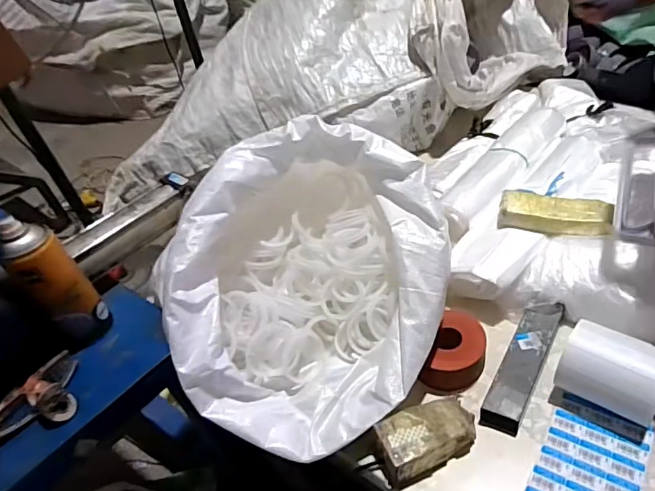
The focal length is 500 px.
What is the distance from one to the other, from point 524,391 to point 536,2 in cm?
117.8

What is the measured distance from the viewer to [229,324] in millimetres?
633

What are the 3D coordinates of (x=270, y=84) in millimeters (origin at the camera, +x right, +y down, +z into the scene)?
(-99, -300, 997)

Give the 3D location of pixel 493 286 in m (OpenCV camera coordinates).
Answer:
(0.226, 0.056, 0.649)

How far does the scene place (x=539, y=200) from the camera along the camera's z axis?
0.709 m

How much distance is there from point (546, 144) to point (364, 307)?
48.8cm

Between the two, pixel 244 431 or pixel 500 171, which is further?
pixel 500 171

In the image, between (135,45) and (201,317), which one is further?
(135,45)

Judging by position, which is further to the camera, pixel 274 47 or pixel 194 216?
pixel 274 47

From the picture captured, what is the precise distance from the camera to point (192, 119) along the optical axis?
3.285ft

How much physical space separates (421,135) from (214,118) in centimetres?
40.0

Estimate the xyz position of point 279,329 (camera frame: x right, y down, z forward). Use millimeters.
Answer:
(-57, 108, 637)

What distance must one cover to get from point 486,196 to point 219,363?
46.5cm

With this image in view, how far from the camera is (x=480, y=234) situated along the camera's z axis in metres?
0.727

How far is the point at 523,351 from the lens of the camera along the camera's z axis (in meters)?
0.596

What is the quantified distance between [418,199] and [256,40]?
1.949ft

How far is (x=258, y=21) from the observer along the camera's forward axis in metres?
1.090

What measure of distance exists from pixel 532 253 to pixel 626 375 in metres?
0.222

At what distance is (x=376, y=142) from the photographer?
636 mm

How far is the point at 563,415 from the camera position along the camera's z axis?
0.548 metres

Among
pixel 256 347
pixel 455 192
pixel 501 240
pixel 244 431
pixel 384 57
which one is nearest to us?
pixel 244 431

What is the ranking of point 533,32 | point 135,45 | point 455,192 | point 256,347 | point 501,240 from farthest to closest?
point 135,45
point 533,32
point 455,192
point 501,240
point 256,347

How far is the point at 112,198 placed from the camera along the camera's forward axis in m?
1.057
